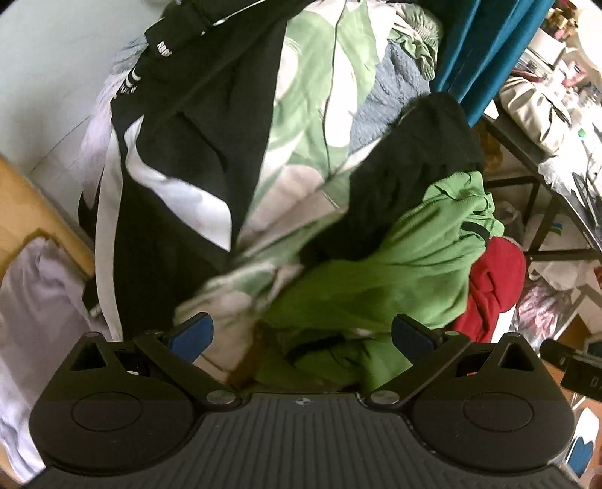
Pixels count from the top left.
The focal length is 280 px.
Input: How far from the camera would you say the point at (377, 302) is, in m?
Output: about 0.261 metres
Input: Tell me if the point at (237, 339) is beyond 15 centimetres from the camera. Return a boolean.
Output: true
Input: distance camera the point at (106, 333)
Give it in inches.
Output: about 10.4 inches
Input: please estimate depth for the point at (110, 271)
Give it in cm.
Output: about 25.8 centimetres
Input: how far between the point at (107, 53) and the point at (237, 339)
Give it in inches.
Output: about 55.7 inches
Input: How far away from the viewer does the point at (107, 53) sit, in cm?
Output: about 83.1 centimetres
